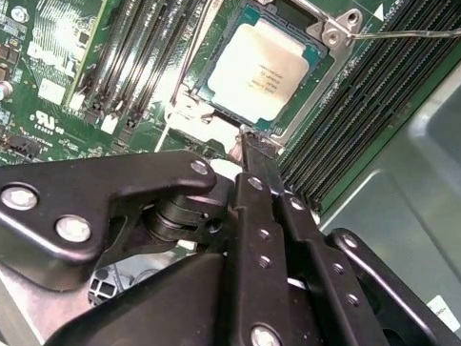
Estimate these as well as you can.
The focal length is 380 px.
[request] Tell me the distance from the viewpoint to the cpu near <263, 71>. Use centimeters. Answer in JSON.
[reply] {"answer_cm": 19.5}
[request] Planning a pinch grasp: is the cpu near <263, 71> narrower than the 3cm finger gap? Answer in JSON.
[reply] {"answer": false}
